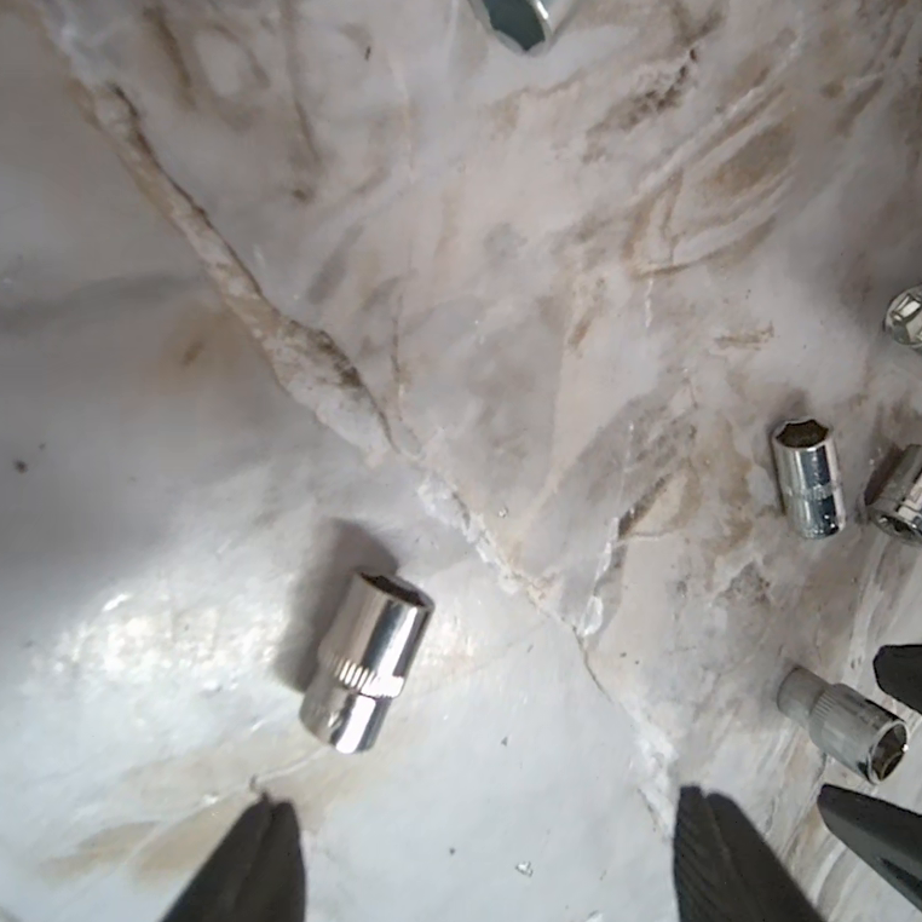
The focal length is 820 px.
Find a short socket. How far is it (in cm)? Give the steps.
Position in the image: (381, 617)
Opposite edges: (321, 641), (404, 683)
Size in pixels = √((404 - 321)² + (683 - 641)²) = 93 px
Real size ≈ 1.5 cm
Depth = focal length × real size / size in pixels = 820 × 1.5 / 93 = 13.2 cm
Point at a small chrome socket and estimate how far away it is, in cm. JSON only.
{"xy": [858, 733], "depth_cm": 19.7}
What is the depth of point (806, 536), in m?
0.20
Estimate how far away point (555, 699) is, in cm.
17.5
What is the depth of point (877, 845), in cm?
18.1
